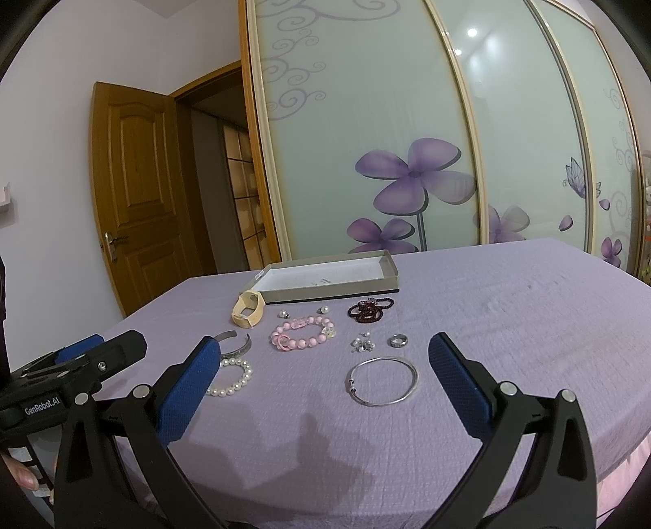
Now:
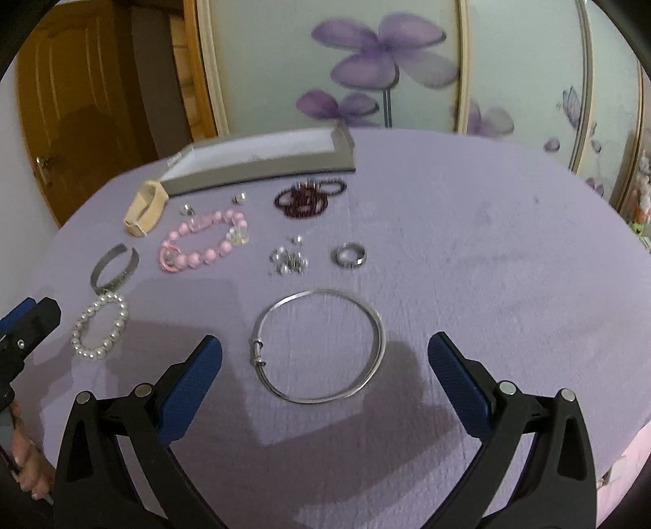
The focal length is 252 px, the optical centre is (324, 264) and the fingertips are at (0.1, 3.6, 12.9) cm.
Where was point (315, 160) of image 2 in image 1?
[371, 284]
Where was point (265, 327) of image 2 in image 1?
[354, 374]
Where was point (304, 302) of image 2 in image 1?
[374, 363]
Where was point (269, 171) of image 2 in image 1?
[339, 292]
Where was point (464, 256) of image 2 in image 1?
[467, 333]
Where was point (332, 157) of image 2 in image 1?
[383, 282]
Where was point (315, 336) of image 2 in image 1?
[382, 377]
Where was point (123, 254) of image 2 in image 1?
[235, 337]
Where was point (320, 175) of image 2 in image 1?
[375, 295]
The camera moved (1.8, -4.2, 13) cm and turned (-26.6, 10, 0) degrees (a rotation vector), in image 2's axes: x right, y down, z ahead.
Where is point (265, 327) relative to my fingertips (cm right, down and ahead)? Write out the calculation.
Same point in image 1: (354, 374)
Lens distortion: too large to triangulate
Estimated depth: about 13.9 cm
Right of the camera: about -3.4 cm
Down from the camera: about 3.6 cm
From the fingertips = (right, down, depth) - fingertips = (-3.4, 3.6, 13.9) - (0.1, 3.6, 12.9) = (-3.5, 0.0, 1.0) cm
If I closed now, would that point be between the fingertips? maybe
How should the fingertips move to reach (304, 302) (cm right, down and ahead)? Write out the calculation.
Same point in image 1: (374, 363)
Lens distortion: too large to triangulate
Estimated depth: about 15.0 cm
Right of the camera = (x - centre x) * depth / focal length = (304 - 324) * 15.0 / 252 = -1.2 cm
Down from the camera = (y - centre y) * depth / focal length = (302 - 264) * 15.0 / 252 = 2.3 cm
From the fingertips = (right, down, depth) - fingertips = (-1.2, 2.3, 15.0) - (0.1, 3.6, 12.9) = (-1.3, -1.3, 2.1) cm
If I closed now, would that point be between the fingertips? no
